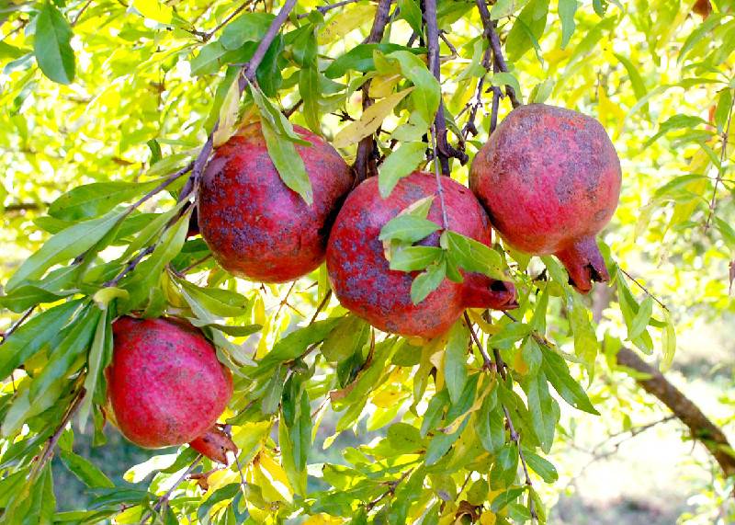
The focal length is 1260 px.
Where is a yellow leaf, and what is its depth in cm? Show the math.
Position in the image: (368, 119)
Edges: (334, 146), (412, 87)
Size in the image = √((412 - 334)² + (146 - 87)²) = 98 px
Real size ≈ 5.3 cm
Depth = focal length · real size / size in the image = 1260 · 5.3 / 98 = 68.1 cm
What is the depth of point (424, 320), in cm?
64.3
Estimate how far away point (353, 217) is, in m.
0.64
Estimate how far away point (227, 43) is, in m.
0.70
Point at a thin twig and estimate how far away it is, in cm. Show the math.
Position in the image: (58, 432)
Edges: (32, 477), (84, 387)
Size in the image = √((84 - 32)² + (477 - 387)²) = 104 px
Real size ≈ 5.4 cm
Depth = focal length · real size / size in the image = 1260 · 5.4 / 104 = 65.4 cm
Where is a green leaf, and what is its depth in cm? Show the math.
Position in the image: (96, 364)
Edges: (82, 430), (106, 307)
Size in the image = √((106 - 82)² + (430 - 307)²) = 125 px
Real size ≈ 6.2 cm
Depth = focal length · real size / size in the image = 1260 · 6.2 / 125 = 62.5 cm
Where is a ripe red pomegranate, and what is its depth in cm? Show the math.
Position in the image: (393, 286)
Edges: (334, 225), (514, 306)
Size in the image = √((514 - 334)² + (306 - 225)²) = 197 px
Real size ≈ 10.0 cm
Depth = focal length · real size / size in the image = 1260 · 10.0 / 197 = 64.0 cm
